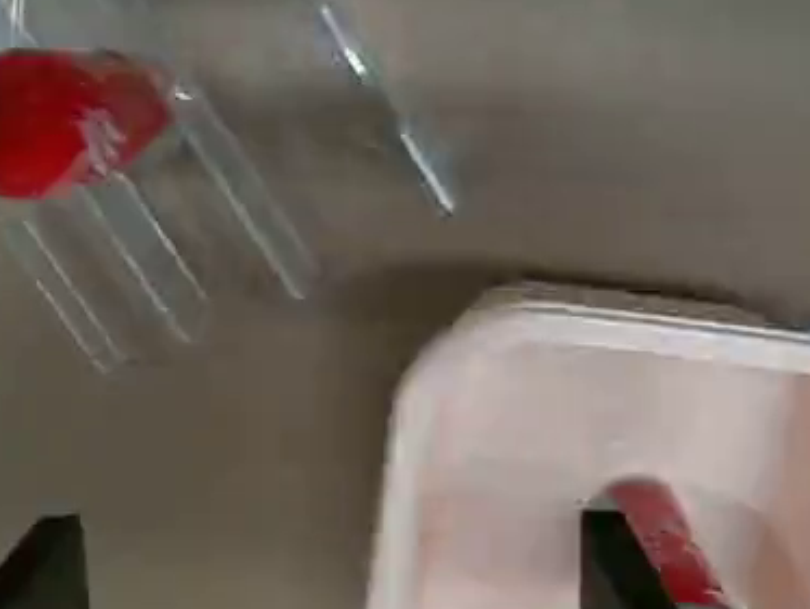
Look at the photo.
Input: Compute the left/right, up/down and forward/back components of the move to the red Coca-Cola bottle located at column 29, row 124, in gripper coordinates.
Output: left: 0.106 meters, up: 0.073 meters, forward: 0.120 meters
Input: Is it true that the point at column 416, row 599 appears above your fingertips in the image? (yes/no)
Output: no
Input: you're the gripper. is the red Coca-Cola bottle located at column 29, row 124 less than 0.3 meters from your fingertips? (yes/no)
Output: yes
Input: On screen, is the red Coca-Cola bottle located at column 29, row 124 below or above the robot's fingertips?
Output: above
